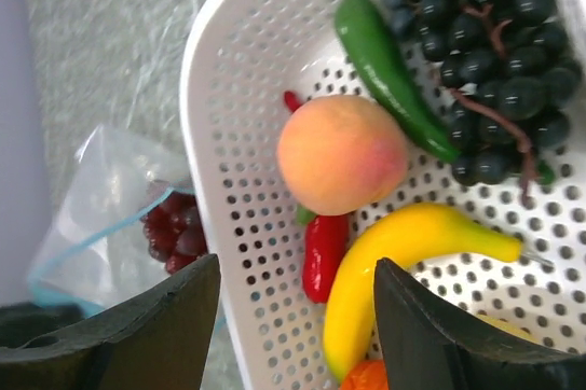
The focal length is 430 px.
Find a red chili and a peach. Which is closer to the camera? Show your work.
Red chili: pixel (328, 231), depth ≈ 29.3 cm
Peach: pixel (342, 150), depth ≈ 22.2 cm
Comparison: 22.2 < 29.3
Closer to the camera: peach
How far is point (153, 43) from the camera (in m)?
0.462
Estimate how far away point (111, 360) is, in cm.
7.1
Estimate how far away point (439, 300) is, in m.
0.101
